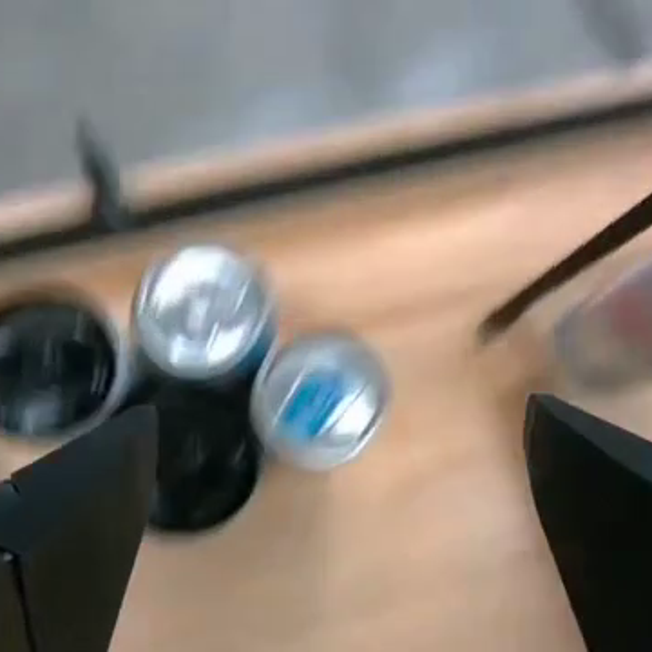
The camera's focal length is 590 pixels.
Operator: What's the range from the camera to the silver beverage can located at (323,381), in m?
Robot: Around 0.234 m.
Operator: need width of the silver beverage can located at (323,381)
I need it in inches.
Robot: About 2.0 in, judging by the image.
